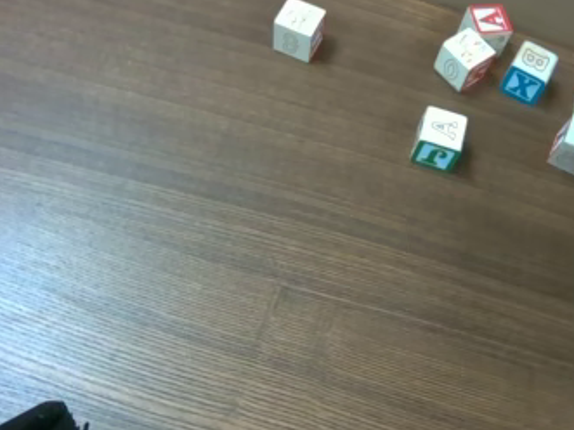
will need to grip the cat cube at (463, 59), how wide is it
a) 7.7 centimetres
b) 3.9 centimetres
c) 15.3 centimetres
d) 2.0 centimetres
b
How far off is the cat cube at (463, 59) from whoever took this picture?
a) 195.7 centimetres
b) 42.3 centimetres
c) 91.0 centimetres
b
